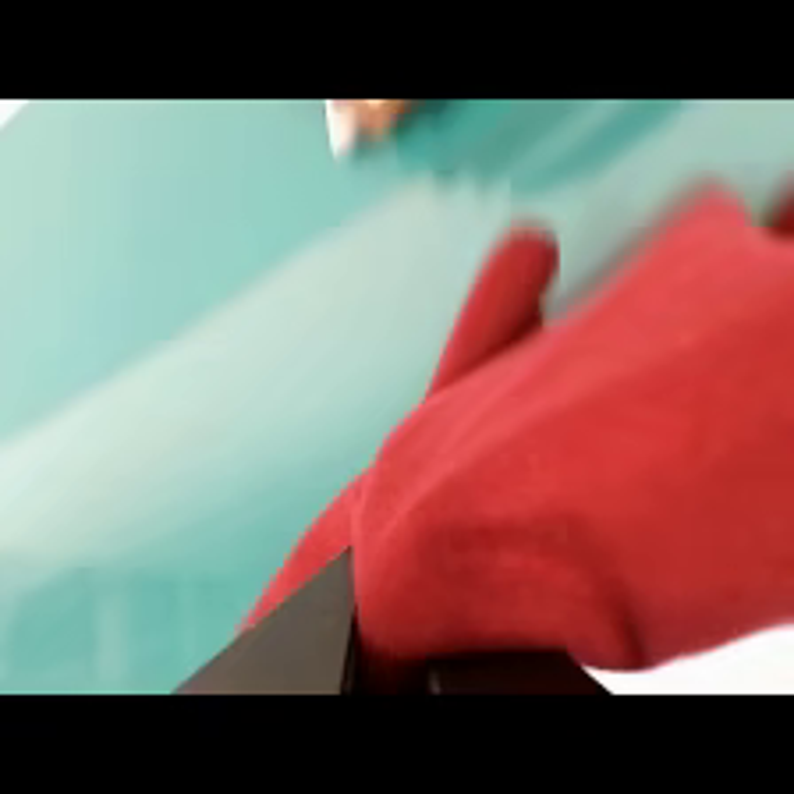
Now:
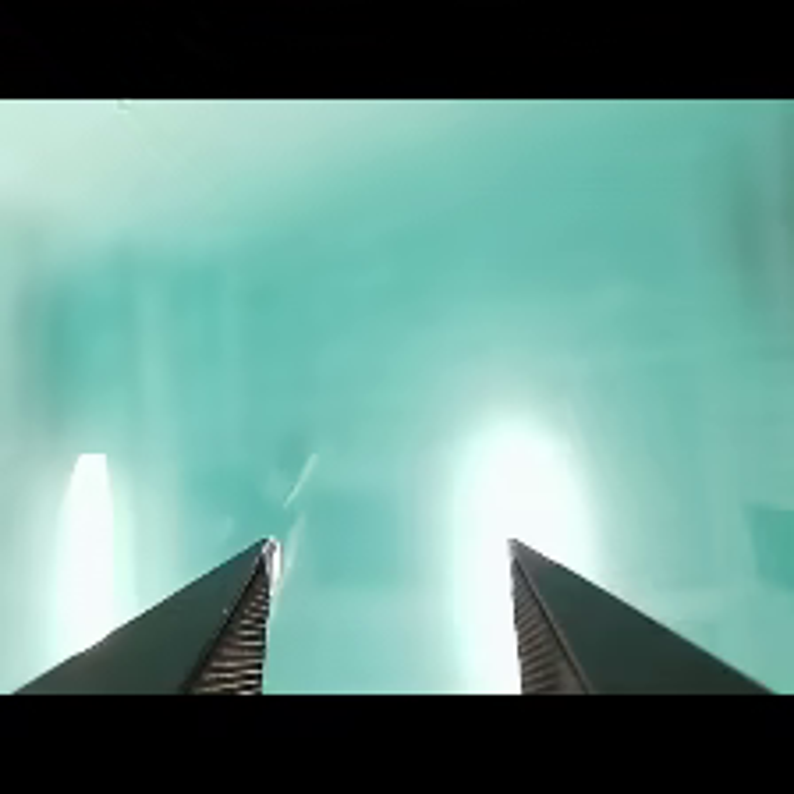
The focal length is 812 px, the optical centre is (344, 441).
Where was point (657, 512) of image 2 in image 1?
out of view
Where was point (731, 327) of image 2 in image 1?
out of view
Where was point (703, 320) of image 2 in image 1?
out of view
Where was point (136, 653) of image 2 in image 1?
on the gripper
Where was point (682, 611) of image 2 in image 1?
out of view
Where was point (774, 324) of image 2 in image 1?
out of view
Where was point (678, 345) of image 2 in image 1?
out of view
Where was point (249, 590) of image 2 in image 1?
on the gripper
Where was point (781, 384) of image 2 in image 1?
out of view
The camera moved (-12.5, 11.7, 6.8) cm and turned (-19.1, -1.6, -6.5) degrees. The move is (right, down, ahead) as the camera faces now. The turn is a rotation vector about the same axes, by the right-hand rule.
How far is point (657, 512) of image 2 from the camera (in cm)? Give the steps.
In image 1: out of view, so can't triangulate
Depth by eye ≈ 36.6 cm
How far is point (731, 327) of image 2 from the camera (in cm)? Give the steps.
In image 1: out of view, so can't triangulate
Depth by eye ≈ 35.1 cm
